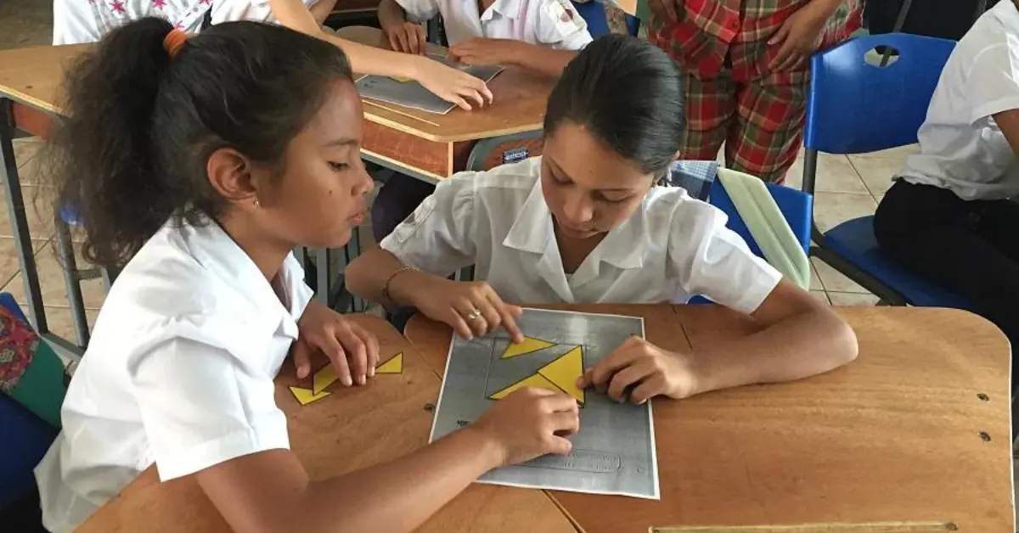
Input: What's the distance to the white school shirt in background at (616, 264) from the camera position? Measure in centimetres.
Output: 168.9 centimetres, roughly.
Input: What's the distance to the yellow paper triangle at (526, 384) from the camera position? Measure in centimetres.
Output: 146.4 centimetres, roughly.
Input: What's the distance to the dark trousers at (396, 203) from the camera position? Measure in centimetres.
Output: 236.1 centimetres, roughly.
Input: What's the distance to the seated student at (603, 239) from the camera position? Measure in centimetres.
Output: 169.5 centimetres, roughly.
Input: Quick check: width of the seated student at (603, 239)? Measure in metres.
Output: Maybe 0.519 metres.
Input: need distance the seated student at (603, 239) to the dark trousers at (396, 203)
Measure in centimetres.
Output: They're about 73.9 centimetres apart.
